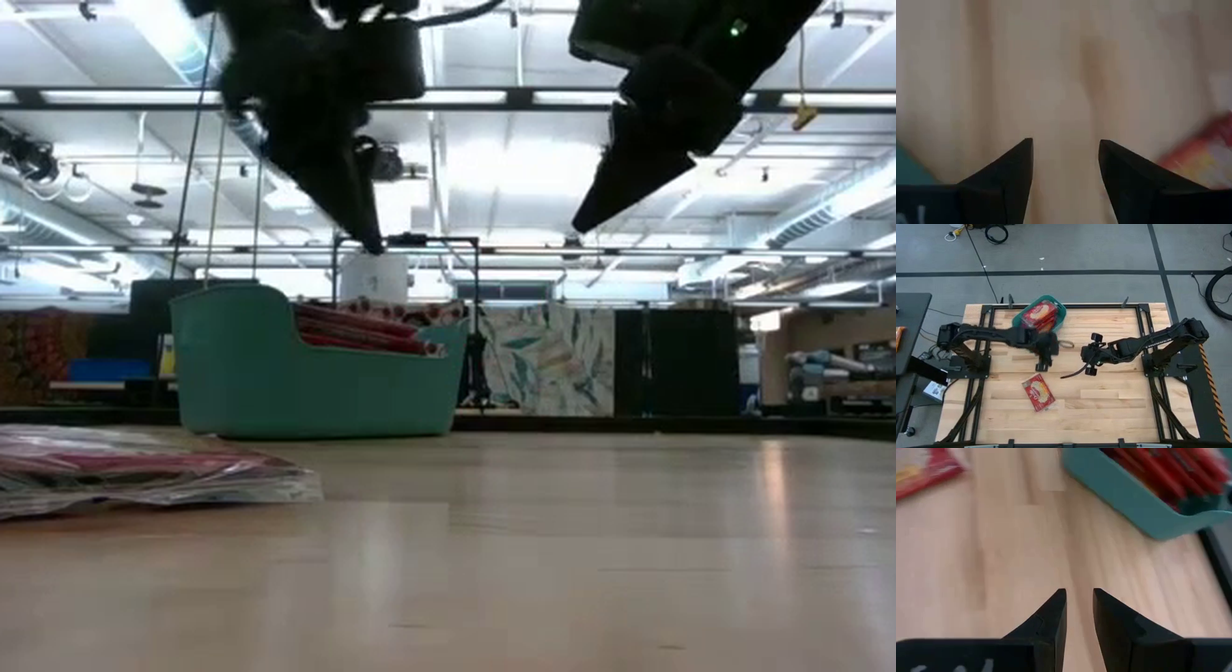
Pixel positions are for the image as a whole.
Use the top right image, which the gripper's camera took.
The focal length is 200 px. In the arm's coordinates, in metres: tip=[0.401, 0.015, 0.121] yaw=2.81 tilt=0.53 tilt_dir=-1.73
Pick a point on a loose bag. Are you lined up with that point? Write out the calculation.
Loose bag: pixel (1207, 152)
Going straight down, the gripper lands at: (1071, 149)
Error right in the image ≈ 0.143 m
Error up in the image ≈ -0.005 m
Image right, in the arm's axes = (cos(yaw), sin(yaw)) = (cos(2.81), sin(2.81)) = (-0.946, 0.326)
Image up, in the arm's axes = (-sin(yaw), cos(yaw)) = (-0.326, -0.946)
Move = error right · image right + error up · image up = 0.143 · (-0.946, 0.326) + (-0.005) · (-0.326, -0.946) = (-0.134, 0.051) m
New position = tip + move = (0.401, 0.015) + (-0.134, 0.051) = (0.267, 0.066) m
Length of the move = √((-0.134)² + 0.051²) = 0.143 m
Lined up (within 0.02 m)? 0.143 ≥ 0.02, so no
